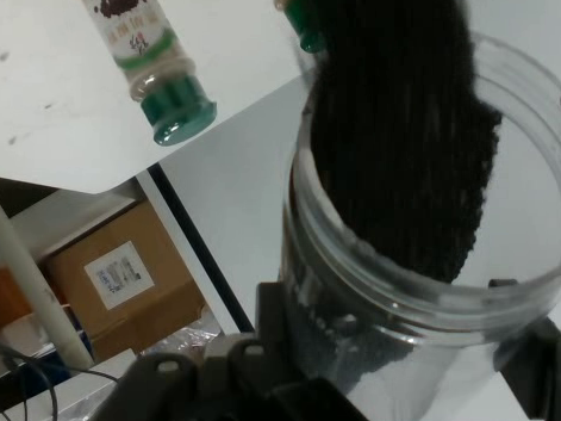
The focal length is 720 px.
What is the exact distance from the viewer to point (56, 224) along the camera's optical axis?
119.5cm

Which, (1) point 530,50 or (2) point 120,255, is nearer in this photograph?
(1) point 530,50

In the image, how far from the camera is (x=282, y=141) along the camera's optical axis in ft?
3.021

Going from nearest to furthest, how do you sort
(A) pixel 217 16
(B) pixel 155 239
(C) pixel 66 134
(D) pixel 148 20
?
1. (D) pixel 148 20
2. (A) pixel 217 16
3. (C) pixel 66 134
4. (B) pixel 155 239

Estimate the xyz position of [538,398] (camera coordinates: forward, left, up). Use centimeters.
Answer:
(15.7, -5.6, -4.1)

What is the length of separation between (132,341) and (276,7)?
1.006 m

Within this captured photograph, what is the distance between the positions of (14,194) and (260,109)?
0.598m

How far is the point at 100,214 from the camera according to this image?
4.132 feet

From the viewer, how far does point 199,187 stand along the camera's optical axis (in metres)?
0.946

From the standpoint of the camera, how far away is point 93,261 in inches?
51.03

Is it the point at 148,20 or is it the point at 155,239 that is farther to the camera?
the point at 155,239

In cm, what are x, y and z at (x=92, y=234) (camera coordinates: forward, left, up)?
(130.1, 33.9, -4.3)

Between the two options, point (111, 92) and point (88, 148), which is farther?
point (88, 148)

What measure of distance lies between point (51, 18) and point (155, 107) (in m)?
0.099

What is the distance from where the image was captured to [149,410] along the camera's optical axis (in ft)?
0.398

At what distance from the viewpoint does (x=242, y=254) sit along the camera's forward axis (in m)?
0.935

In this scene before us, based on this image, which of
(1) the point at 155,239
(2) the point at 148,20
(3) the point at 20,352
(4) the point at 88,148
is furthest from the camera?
(1) the point at 155,239

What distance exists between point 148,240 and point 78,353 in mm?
275

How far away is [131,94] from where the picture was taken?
1.233 feet

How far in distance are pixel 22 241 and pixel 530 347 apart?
1.144 meters

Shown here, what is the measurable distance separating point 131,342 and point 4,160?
76.5 centimetres

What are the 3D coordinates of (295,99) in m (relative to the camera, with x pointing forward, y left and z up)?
(0.913, -0.020, 0.140)

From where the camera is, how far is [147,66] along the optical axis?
36.5 cm
